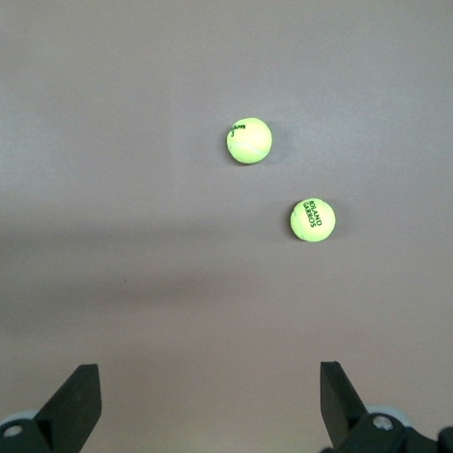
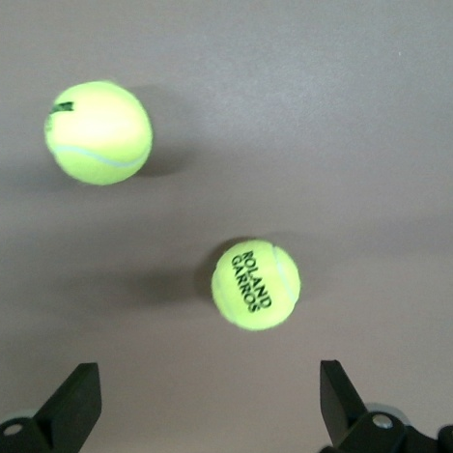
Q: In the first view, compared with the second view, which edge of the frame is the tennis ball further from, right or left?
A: left
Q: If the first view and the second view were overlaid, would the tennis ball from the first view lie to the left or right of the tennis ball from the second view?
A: right
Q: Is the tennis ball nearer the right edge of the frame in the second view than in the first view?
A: no
